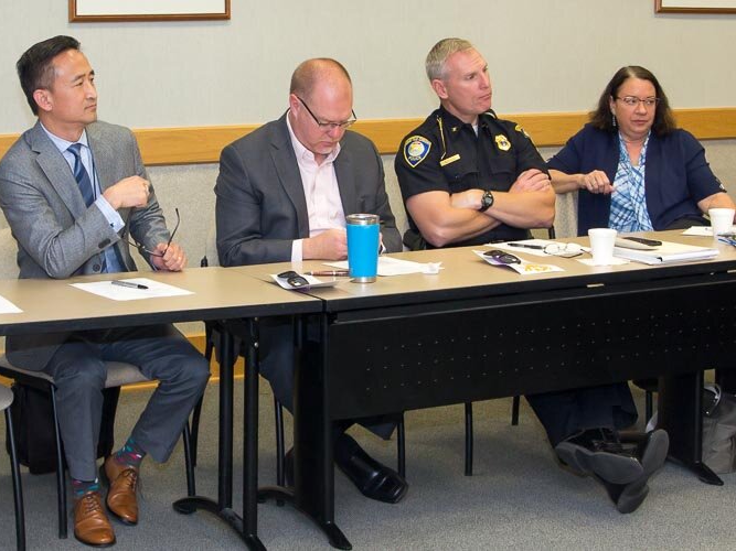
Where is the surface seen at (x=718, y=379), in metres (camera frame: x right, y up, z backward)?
(1.14, -0.34, -3.63)

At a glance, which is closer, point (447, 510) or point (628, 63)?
point (447, 510)

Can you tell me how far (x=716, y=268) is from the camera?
3.14 metres

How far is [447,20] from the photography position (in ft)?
15.9

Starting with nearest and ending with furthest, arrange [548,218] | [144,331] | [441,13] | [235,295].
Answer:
[235,295] → [144,331] → [548,218] → [441,13]

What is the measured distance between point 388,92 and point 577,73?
939mm

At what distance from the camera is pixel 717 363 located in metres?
3.23

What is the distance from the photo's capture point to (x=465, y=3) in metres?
4.86

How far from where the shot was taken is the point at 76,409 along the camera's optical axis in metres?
2.88

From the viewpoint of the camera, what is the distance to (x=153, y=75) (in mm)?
4406

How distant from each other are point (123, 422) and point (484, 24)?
2.31 meters

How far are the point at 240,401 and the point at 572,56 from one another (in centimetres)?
219

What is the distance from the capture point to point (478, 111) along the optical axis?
12.6 feet

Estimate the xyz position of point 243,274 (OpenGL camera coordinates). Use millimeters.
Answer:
(-327, 1, -2945)

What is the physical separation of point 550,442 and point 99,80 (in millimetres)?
2214

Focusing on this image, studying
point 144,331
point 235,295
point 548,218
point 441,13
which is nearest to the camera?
point 235,295

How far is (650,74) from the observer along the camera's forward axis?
418 cm

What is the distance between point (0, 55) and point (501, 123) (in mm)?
1874

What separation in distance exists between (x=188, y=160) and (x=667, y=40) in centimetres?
234

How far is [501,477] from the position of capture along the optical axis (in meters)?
3.41

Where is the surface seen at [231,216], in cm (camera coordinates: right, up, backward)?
(-41, 18, -336)

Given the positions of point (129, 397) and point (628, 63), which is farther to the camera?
point (628, 63)
